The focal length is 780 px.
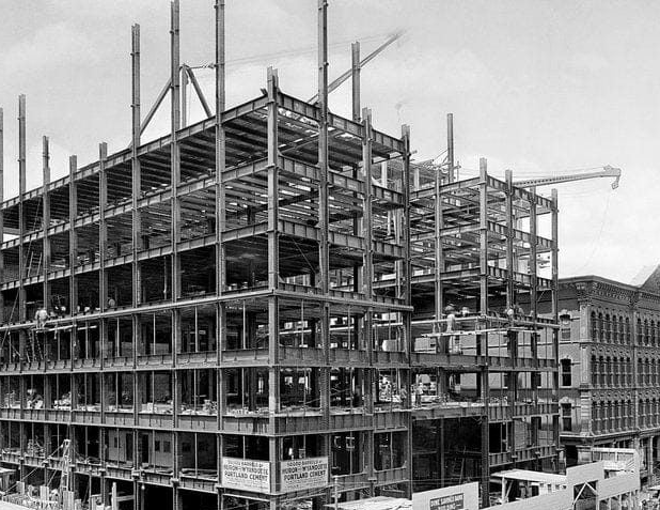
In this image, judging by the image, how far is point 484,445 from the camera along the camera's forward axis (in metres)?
51.8

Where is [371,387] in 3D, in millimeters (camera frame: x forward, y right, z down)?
(44011, 2277, 7441)

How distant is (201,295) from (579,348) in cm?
3958

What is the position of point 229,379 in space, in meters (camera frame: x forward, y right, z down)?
(49.57, -6.49, 7.97)

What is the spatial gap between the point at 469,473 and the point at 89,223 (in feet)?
103

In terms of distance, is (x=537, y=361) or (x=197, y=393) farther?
(x=537, y=361)

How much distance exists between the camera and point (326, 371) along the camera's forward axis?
134 ft

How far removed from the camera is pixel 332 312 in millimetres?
48442

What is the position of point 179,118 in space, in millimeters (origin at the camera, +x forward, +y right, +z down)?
(45879, -8889, -8097)

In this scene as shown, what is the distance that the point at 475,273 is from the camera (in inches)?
2171

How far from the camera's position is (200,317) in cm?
5419

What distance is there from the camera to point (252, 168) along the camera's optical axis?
131 ft

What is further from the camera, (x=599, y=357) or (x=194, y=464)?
(x=599, y=357)

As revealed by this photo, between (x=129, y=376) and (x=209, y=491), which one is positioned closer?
(x=209, y=491)

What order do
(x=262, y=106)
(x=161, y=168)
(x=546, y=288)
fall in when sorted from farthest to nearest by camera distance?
(x=546, y=288) > (x=161, y=168) > (x=262, y=106)

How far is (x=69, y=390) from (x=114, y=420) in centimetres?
828

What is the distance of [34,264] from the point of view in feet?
196

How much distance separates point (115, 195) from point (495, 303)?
3617 centimetres

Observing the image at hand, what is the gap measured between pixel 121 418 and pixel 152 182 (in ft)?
56.6

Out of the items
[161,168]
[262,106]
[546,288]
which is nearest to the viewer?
[262,106]

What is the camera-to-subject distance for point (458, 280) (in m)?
57.6

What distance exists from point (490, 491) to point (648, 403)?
34029 mm

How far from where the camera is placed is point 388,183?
53875 millimetres
